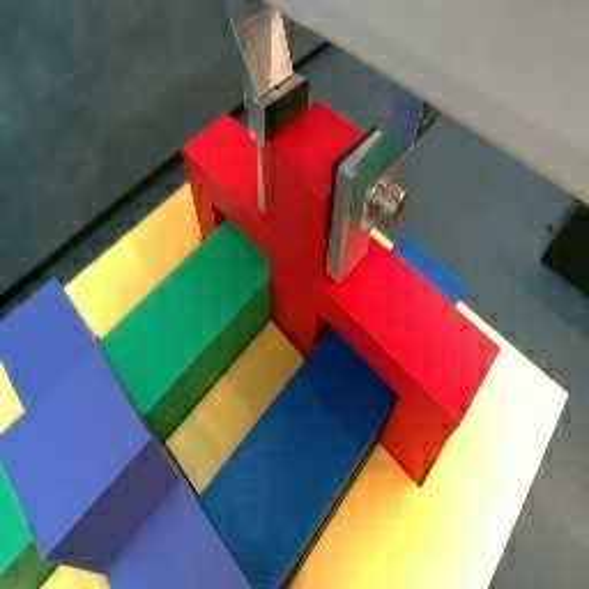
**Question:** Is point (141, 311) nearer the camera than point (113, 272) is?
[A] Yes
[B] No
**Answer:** [A] Yes

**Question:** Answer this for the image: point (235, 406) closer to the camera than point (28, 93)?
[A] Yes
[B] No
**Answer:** [A] Yes

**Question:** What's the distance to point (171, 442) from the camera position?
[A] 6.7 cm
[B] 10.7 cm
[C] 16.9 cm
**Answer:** [C] 16.9 cm

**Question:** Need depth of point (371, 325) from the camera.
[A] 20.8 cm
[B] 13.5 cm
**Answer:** [B] 13.5 cm

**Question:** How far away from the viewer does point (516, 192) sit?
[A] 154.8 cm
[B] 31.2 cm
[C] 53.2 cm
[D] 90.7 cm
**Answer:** [B] 31.2 cm

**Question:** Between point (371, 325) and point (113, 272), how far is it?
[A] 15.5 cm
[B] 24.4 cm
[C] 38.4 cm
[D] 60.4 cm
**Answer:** [A] 15.5 cm

